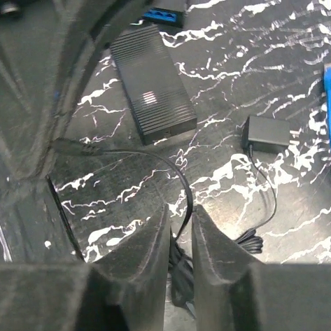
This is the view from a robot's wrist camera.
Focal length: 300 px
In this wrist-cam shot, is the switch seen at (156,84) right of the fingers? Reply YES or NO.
NO

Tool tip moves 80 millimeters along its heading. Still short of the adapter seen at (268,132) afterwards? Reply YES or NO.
YES

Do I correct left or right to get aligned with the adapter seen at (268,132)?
Right

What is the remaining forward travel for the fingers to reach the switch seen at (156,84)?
~23 centimeters

